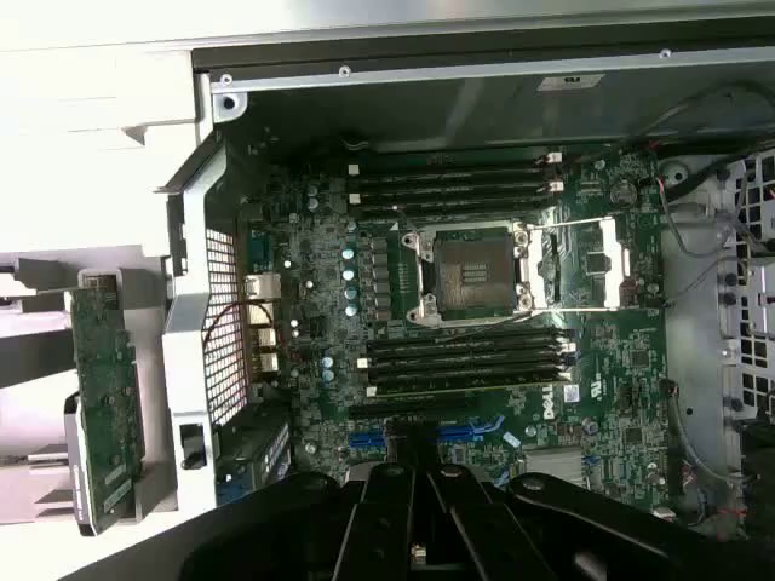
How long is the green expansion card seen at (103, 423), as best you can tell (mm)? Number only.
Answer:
164
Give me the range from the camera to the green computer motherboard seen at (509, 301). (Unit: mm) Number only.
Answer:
351
